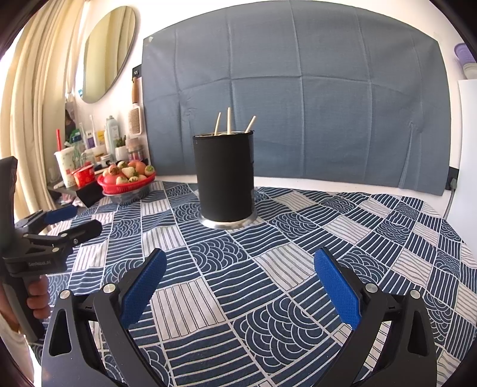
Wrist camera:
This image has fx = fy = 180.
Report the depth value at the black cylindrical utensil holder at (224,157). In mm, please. 281 millimeters
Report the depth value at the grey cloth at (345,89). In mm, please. 377 millimeters
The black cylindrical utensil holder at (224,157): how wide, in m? 0.098 meters
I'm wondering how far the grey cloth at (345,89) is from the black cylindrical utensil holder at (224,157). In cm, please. 41.0 centimeters
